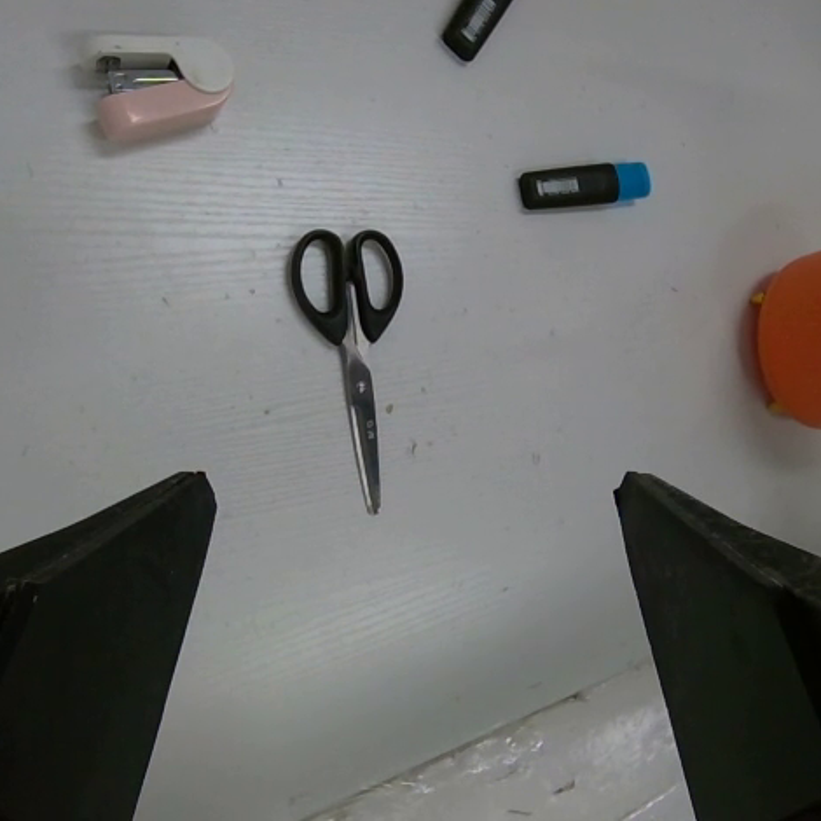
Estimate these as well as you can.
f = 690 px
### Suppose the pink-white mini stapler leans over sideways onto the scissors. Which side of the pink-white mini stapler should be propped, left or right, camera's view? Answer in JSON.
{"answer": "right"}

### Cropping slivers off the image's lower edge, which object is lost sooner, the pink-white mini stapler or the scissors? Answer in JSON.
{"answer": "the scissors"}

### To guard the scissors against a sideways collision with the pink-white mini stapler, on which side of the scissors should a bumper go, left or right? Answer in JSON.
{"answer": "left"}

